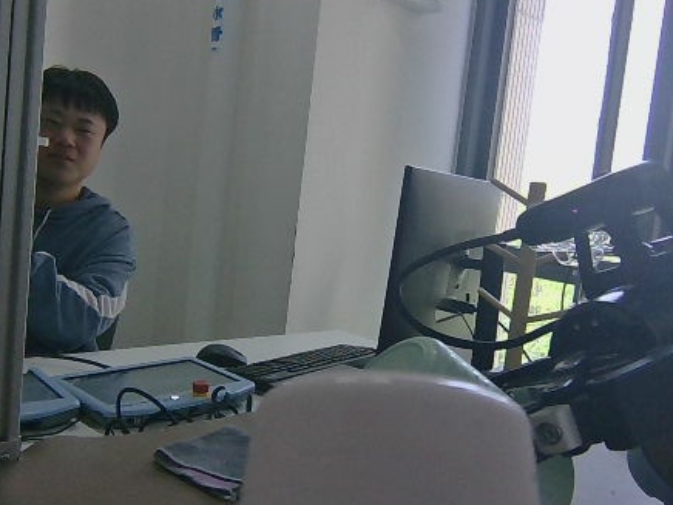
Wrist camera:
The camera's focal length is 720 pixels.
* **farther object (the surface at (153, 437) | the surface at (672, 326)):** surface at (153, 437)
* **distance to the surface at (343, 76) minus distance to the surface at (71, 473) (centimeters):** 226.2
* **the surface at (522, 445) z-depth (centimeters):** 13.0
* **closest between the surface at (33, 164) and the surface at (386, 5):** surface at (33, 164)
